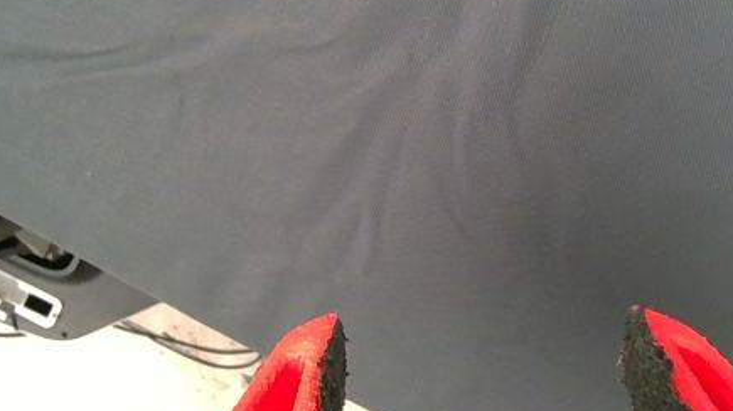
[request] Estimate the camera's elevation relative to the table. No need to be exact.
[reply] 23cm
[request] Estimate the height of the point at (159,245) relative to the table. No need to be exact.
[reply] 0cm
